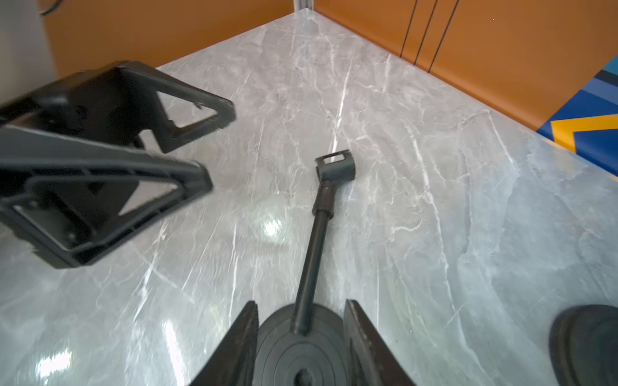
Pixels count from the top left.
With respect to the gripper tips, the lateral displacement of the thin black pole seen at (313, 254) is 1.0 cm to the right.
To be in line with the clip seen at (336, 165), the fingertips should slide 4.1 cm to the right.
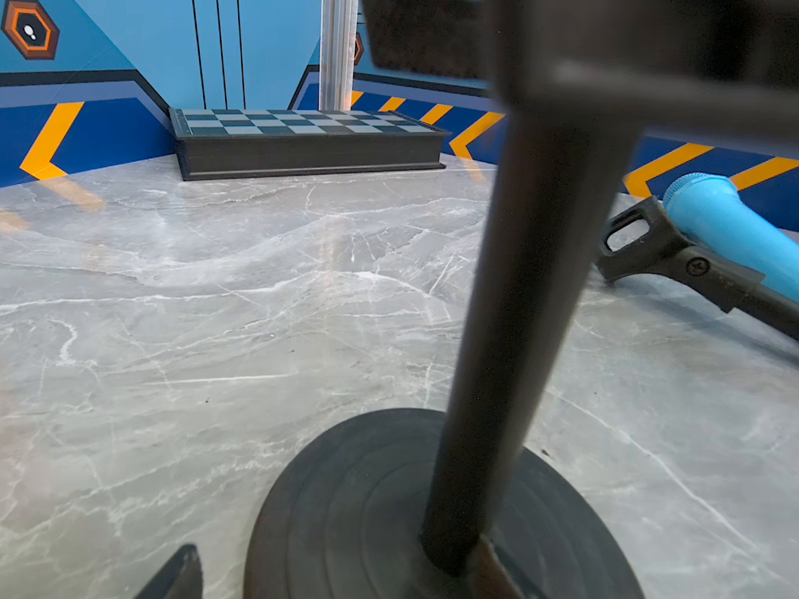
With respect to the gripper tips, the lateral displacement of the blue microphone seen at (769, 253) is 29.8 cm to the right.
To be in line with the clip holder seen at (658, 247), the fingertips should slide 20.1 cm to the right.
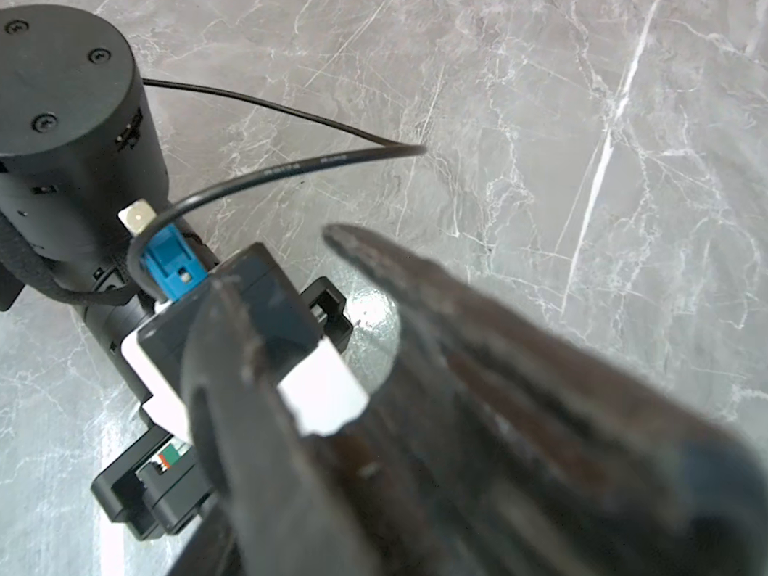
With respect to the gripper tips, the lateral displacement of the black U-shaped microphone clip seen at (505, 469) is 4.4 cm to the right.
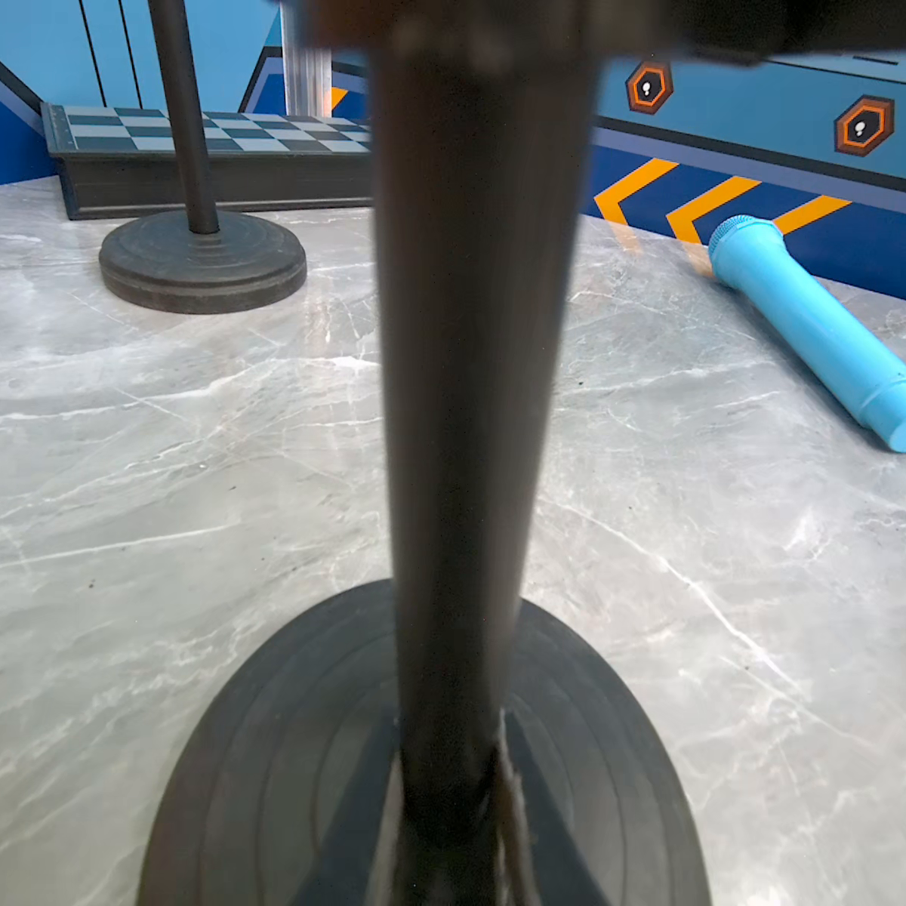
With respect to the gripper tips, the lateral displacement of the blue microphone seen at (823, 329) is 22.1 cm to the right.
